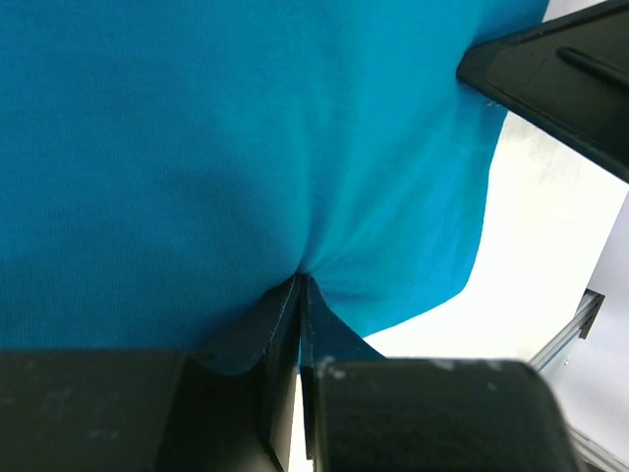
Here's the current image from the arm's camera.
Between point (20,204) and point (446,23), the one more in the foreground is point (20,204).
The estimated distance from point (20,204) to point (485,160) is 20 cm.
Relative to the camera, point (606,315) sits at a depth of 58 cm.
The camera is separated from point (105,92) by 8 cm.
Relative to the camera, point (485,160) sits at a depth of 20 cm.
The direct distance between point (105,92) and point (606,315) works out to 72 cm.
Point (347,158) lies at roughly 14 cm from the camera.
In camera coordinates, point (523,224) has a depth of 28 cm.
